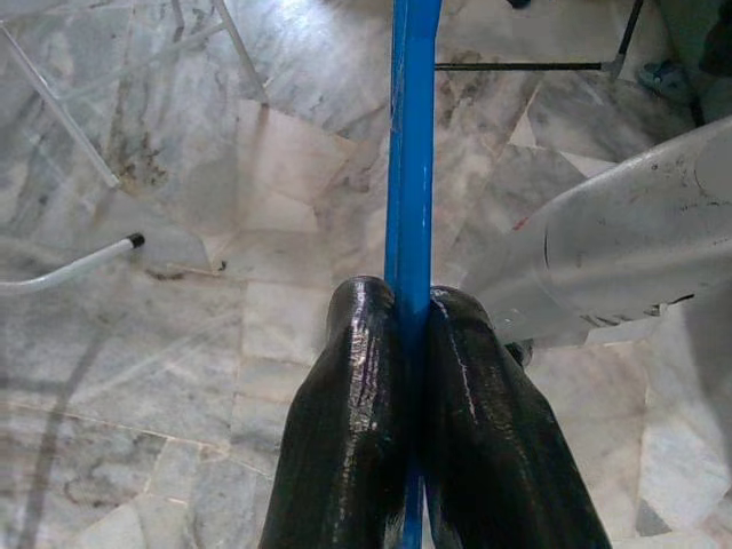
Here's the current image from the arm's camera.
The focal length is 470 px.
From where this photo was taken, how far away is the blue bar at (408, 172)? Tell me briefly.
Maybe 0.086 m.

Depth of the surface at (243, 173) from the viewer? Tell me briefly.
Looks like 1.026 m.

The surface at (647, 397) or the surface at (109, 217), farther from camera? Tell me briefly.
The surface at (109, 217).

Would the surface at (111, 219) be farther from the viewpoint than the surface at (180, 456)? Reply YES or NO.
YES

